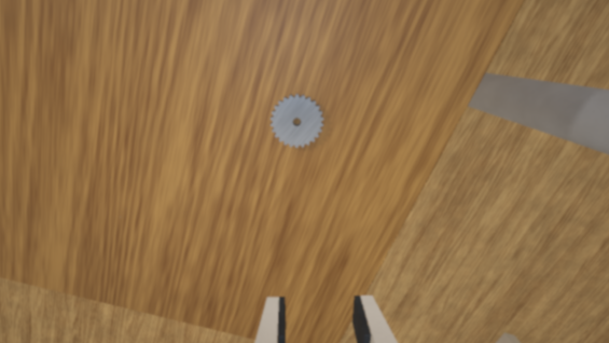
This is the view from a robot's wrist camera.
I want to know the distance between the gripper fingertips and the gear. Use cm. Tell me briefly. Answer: The gear is 21.5 cm away.
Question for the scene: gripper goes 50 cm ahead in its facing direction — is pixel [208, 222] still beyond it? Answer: No
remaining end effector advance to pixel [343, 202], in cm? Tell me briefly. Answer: It's 21.9 cm.
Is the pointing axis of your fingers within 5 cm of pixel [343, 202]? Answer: No
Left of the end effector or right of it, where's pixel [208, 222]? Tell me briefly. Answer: Left, I think.
